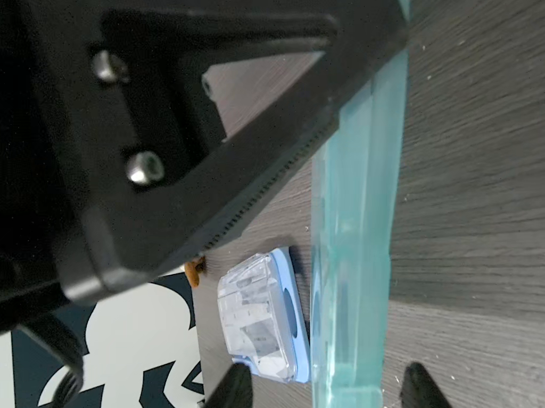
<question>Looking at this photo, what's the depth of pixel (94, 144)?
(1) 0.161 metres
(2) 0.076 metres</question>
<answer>2</answer>
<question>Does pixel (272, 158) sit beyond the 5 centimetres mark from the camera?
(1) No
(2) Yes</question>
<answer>2</answer>
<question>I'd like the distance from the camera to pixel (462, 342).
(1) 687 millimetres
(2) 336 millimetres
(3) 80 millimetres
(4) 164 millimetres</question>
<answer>4</answer>
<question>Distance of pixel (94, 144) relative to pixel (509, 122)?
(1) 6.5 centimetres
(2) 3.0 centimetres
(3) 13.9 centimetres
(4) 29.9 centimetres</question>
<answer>3</answer>
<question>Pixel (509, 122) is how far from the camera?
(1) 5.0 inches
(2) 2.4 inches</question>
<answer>1</answer>
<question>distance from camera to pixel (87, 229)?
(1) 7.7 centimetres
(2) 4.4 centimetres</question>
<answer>1</answer>
